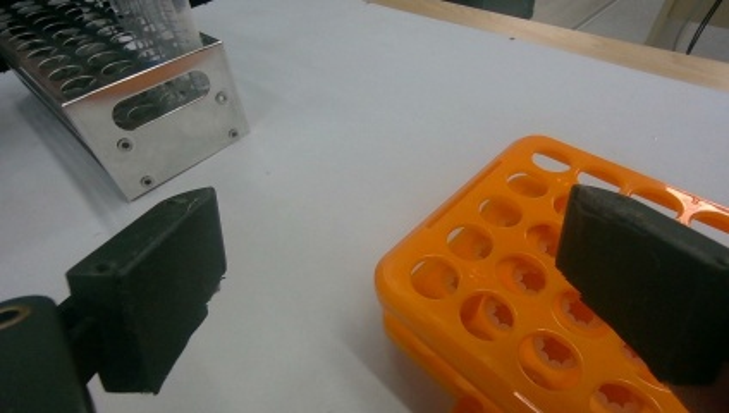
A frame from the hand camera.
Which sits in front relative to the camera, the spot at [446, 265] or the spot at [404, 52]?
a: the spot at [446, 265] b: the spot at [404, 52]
a: the spot at [446, 265]
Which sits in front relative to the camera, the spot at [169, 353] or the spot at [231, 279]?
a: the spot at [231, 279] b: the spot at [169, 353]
b: the spot at [169, 353]
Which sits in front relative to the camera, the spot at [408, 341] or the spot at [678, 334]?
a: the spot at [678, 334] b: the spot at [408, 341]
a: the spot at [678, 334]
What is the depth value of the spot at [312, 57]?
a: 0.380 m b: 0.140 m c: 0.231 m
a: 0.380 m
